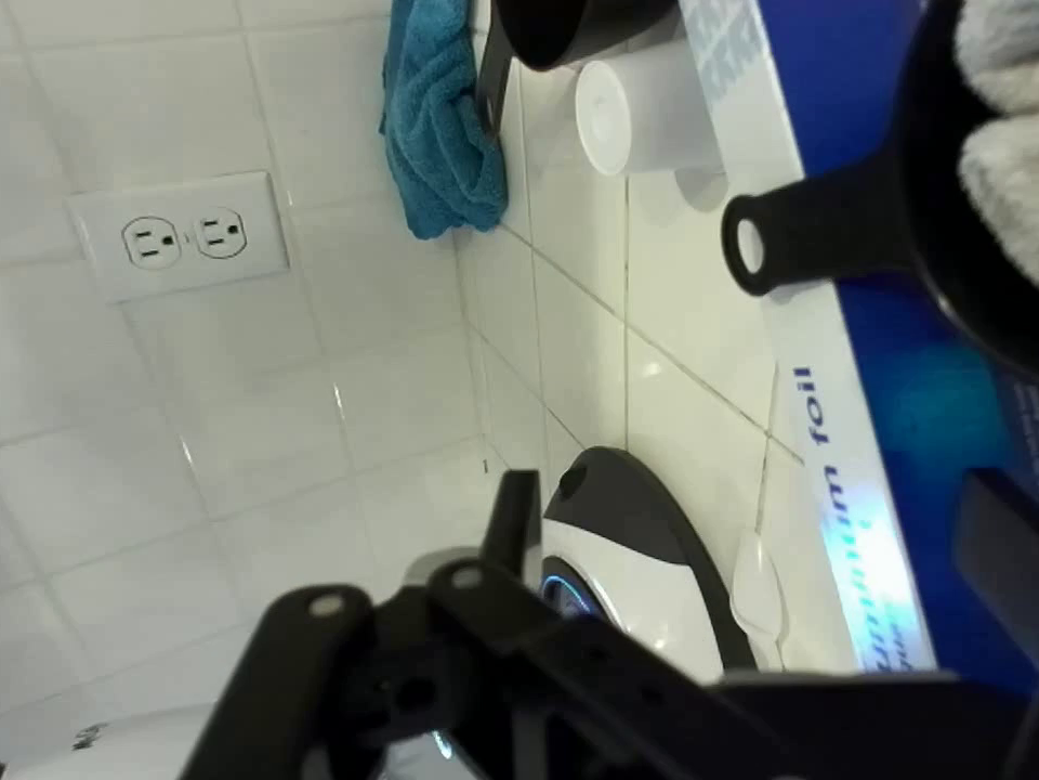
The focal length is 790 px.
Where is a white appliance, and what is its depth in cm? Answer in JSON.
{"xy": [643, 574], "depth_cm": 40.2}
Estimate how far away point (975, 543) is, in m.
0.153
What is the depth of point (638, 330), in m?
0.390
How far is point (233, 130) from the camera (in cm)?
51.1
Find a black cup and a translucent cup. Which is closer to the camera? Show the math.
Black cup: at (933, 205), depth ≈ 14.5 cm
Translucent cup: at (657, 107), depth ≈ 26.2 cm
Compare the depths: 14.5 < 26.2
Answer: black cup
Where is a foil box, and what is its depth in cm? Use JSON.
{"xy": [884, 378], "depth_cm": 18.1}
